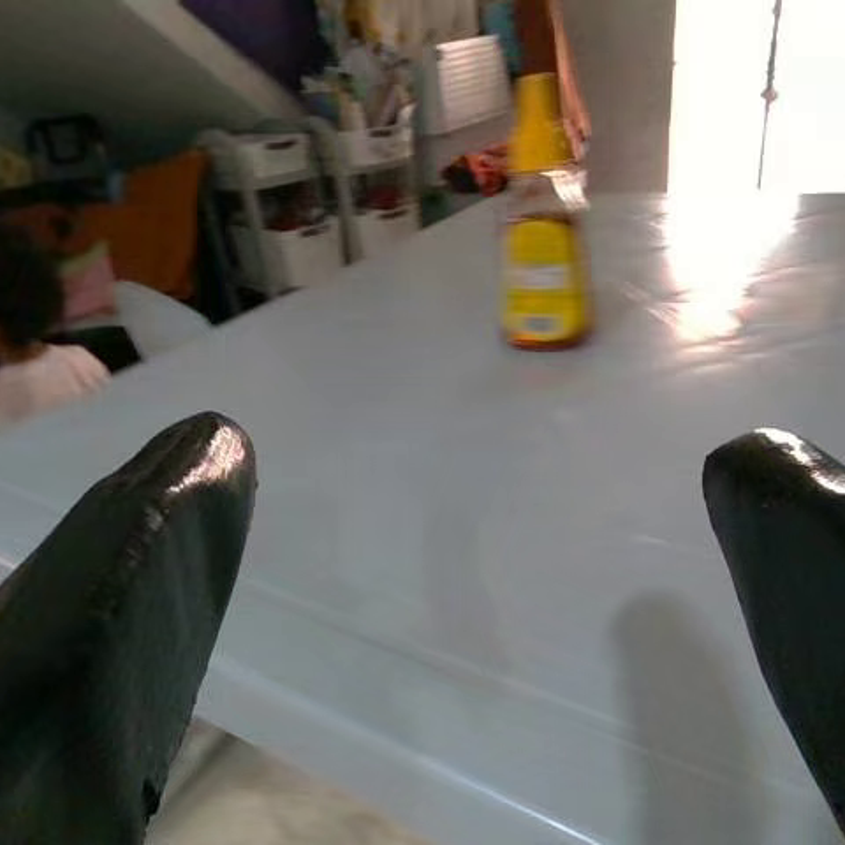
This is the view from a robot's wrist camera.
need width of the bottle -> I'd put it at 4.5 cm.
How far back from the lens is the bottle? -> Looks like 44.2 cm.
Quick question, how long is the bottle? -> It measures roughly 16.1 cm.
